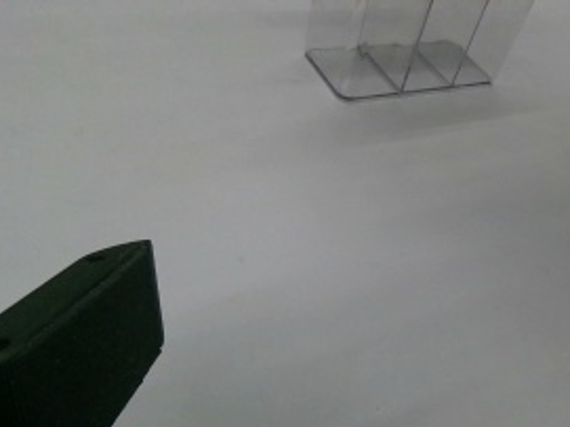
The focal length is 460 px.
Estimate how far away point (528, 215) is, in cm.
24.5
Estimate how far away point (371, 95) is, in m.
0.284
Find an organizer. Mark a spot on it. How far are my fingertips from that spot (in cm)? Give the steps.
Where the fingertips would meet: pixel (392, 260), depth ≈ 11.2 cm
Organizer: pixel (392, 47), depth ≈ 26.2 cm
Ahead = object depth - fingertip depth = 26.2 - 11.2 = 15.0 cm
Right of the fingertips ≈ 1.3 cm
Down from the fingertips ≈ -12.0 cm
Distance = sqrt(ahead^2 + right^2 + down^2) = sqrt(15.0^2 + 1.3^2 + (-12.0)^2) = 19.3 cm
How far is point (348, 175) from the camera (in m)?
0.234
